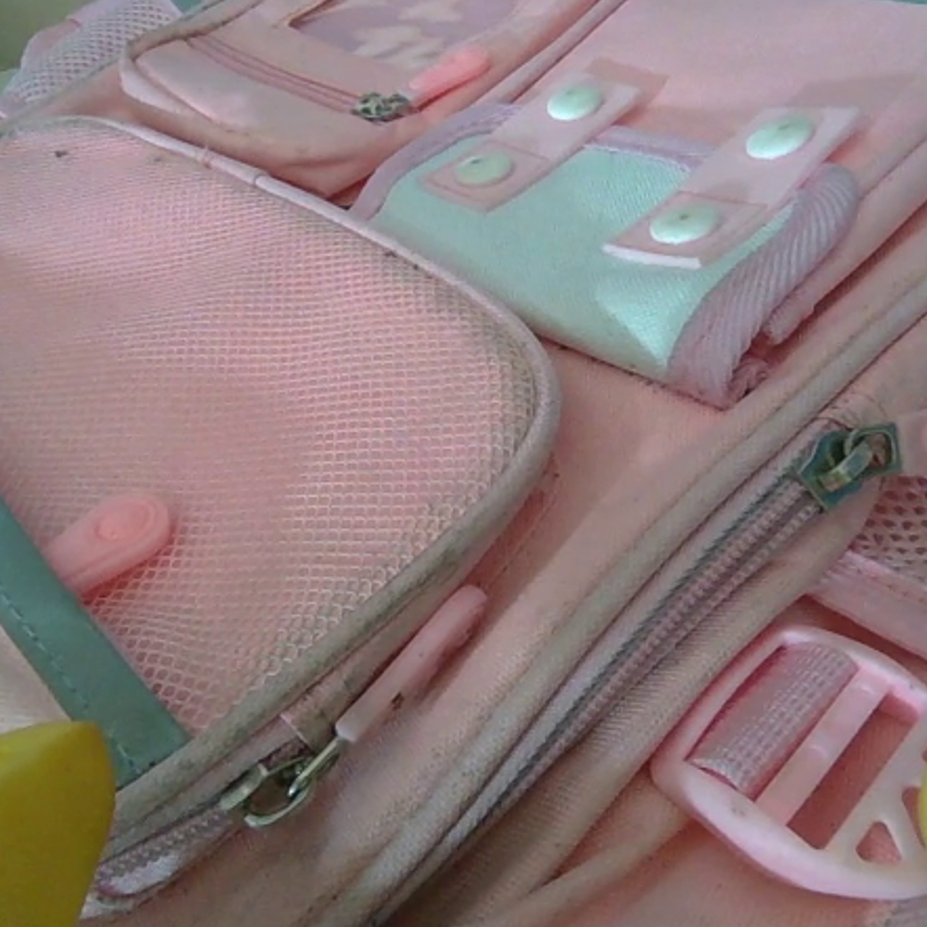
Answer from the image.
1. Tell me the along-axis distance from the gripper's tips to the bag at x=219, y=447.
Looks like 6.1 centimetres.
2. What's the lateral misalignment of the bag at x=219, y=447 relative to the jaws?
5.2 centimetres to the left.
